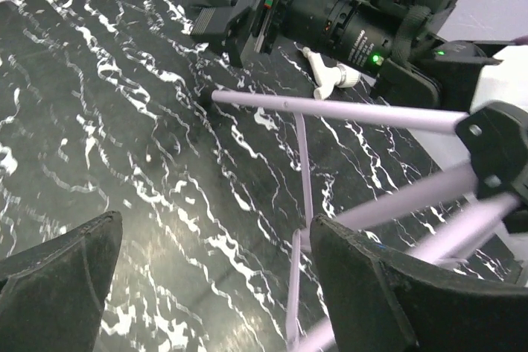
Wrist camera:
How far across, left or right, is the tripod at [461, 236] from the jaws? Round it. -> right: 13 cm
